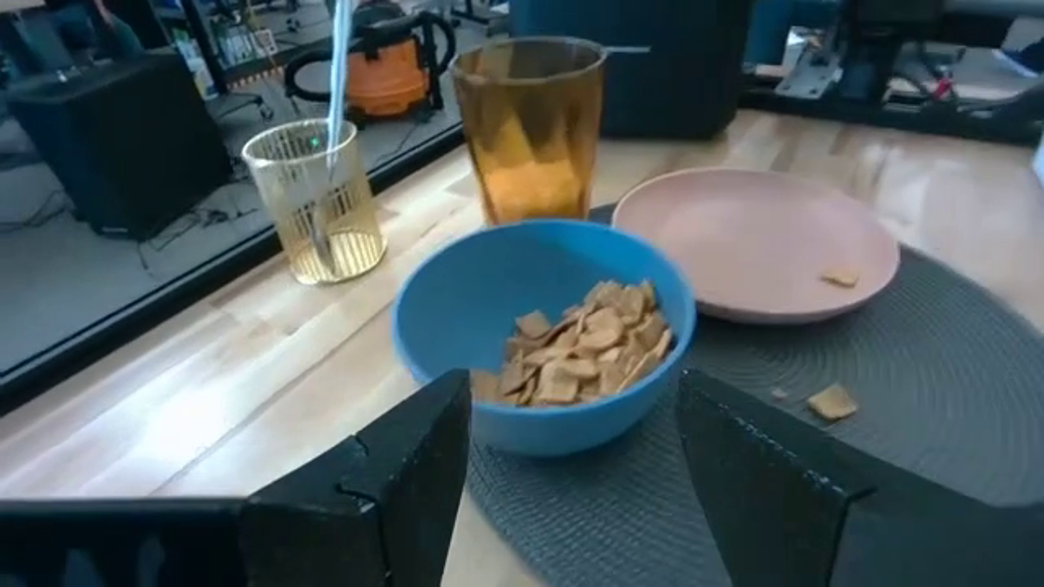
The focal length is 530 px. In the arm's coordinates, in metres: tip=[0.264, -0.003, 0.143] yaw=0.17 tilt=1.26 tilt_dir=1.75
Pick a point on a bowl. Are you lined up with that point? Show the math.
Bowl: pixel (519, 268)
Where the gripper would land if it went straight down: below the image
Offset right in the image ≈ -0.017 m
Offset up in the image ≈ 0.200 m
Image right, in the arm's axes = (cos(yaw), sin(yaw)) = (cos(0.17), sin(0.17)) = (0.986, 0.169)
Image up, in the arm's axes = (-sin(yaw), cos(yaw)) = (-0.169, 0.986)
Move = offset right × image right + offset up × image up = -0.017 × (0.986, 0.169) + 0.200 × (-0.169, 0.986) = (-0.051, 0.194) m
Target = tip + move = (0.264, -0.003) + (-0.051, 0.194) = (0.213, 0.191) m
Length of the move = √((-0.051)² + 0.194²) = 0.201 m
Lined up (within 0.02 m)? 0.201 ≥ 0.02, so no
